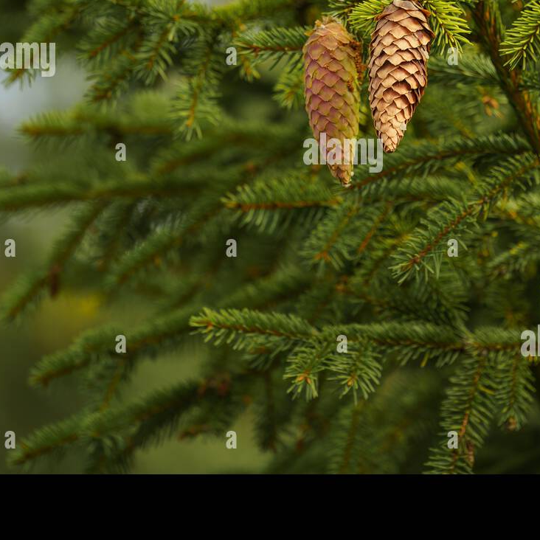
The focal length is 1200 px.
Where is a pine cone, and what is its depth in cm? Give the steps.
Position in the image: (333, 90)
Edge pixels: (327, 19), (343, 184)
Apparent size = sqrt((343 - 327)^2 + (184 - 19)^2) = 166 px
Real size: about 10.8 cm
Distance from the camera = focal length * real size / apparent size = 1200 * 10.8 / 166 = 78.1 cm
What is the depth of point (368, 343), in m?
0.875
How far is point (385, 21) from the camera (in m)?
0.753
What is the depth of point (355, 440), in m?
1.006
